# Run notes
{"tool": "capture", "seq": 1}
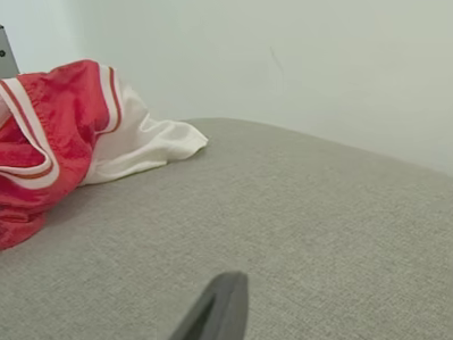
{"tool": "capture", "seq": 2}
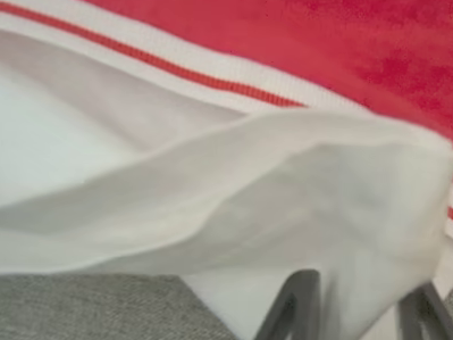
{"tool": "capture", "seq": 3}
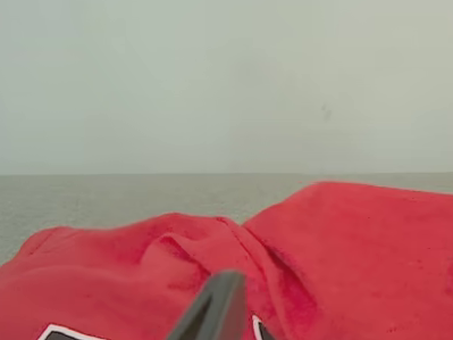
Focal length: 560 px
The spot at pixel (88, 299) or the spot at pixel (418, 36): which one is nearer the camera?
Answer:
the spot at pixel (88, 299)
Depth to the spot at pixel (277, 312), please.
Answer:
21.8 cm
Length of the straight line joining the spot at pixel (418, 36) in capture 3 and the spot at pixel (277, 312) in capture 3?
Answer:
43.7 cm
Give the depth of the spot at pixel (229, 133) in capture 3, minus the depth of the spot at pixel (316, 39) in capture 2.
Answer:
54.4 cm
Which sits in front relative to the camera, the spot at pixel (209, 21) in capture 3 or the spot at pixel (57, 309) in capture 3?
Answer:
the spot at pixel (57, 309) in capture 3
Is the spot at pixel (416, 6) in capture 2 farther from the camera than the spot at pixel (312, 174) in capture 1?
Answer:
no
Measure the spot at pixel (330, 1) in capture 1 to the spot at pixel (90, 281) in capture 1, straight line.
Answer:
47.3 cm
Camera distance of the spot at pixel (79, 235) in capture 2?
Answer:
12.5 cm
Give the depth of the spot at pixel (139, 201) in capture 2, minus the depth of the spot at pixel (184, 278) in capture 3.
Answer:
-13.4 cm
